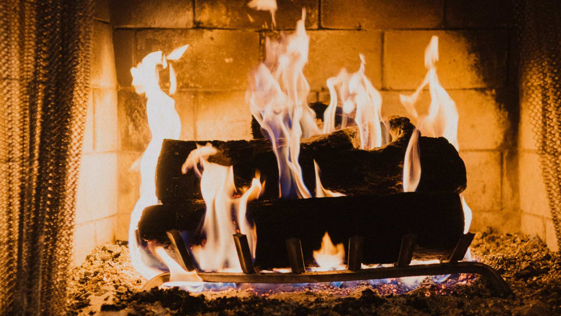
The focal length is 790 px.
length estimate for the fire grate at 345,273 (m) ... 0.56
the burning log at 334,221 z distance from camera (m) ... 1.25
the burning log at 334,221 major axis length (m) ... 0.52
the fire grate at 345,273 camera depth (m) ... 1.22
